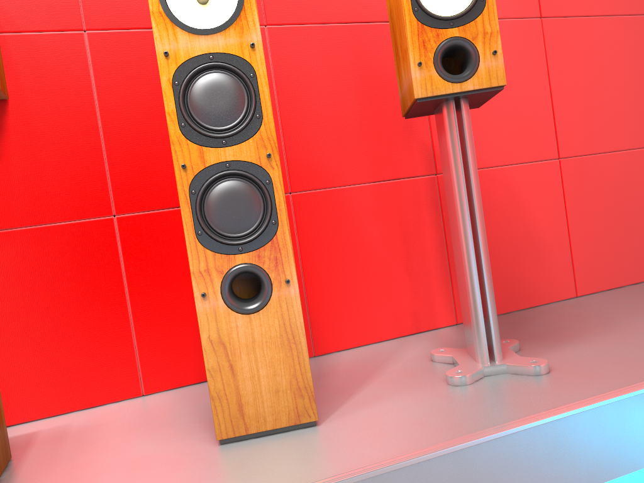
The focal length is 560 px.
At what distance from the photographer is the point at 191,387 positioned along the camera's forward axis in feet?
5.10

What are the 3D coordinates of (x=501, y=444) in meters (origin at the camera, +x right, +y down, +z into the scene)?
(0.31, 0.35, 0.97)

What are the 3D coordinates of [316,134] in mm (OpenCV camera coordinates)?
(-16, -324, 1696)

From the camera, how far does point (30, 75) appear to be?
145 cm

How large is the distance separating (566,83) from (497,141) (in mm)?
370

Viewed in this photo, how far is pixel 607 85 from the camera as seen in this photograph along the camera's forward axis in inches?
81.0

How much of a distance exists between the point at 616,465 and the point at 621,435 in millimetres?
56

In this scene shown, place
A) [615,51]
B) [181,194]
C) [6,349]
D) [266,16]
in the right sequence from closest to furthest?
[181,194]
[6,349]
[266,16]
[615,51]

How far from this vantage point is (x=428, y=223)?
1815mm

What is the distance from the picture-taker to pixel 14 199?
56.5 inches

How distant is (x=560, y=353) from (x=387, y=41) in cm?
107

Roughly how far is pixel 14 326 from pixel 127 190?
45 cm

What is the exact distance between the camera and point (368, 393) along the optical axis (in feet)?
4.20

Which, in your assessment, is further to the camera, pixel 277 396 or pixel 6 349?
pixel 6 349

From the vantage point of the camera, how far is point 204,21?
108 centimetres

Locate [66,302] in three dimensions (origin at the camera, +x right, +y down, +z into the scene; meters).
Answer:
(-0.67, 0.16, 1.47)

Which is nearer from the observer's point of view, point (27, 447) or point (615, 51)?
point (27, 447)

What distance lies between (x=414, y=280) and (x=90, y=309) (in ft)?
3.17

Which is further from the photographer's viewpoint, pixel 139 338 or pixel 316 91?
pixel 316 91

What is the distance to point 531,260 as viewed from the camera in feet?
6.37

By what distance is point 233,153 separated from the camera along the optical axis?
1.08 m

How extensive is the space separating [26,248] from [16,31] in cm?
56

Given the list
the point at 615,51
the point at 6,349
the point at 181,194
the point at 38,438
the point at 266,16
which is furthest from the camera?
the point at 615,51
